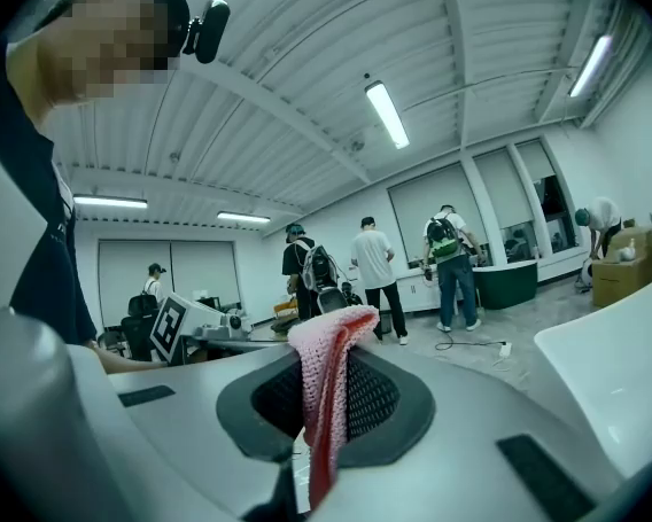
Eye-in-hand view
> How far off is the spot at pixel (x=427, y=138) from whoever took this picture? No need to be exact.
I'd say 2.3 m.
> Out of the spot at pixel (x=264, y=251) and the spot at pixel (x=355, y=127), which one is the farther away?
It's the spot at pixel (x=264, y=251).
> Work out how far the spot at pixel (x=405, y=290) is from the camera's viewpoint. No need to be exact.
It's roughly 2.8 m from the lens.
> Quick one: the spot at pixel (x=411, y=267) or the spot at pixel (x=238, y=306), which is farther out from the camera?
The more distant is the spot at pixel (x=238, y=306).
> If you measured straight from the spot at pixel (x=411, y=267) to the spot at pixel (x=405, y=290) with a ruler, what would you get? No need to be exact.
About 0.7 m apart.
